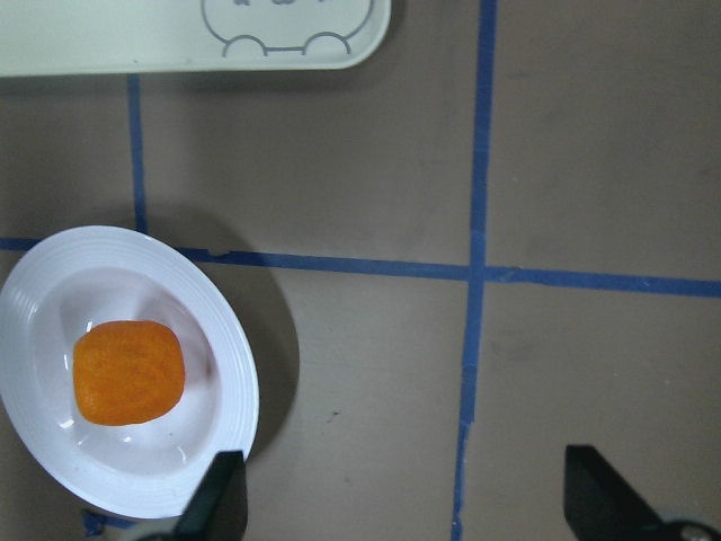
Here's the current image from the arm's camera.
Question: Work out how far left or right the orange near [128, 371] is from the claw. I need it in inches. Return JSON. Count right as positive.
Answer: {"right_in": -6.4}

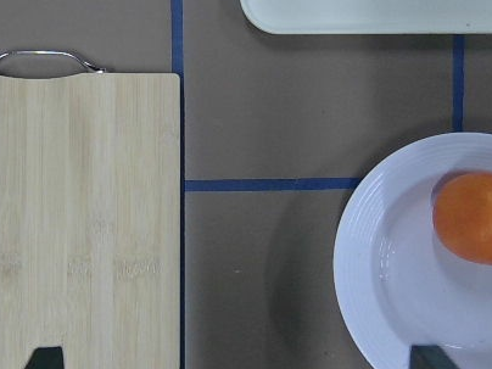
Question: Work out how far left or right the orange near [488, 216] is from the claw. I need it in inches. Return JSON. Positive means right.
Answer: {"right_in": 8.7}

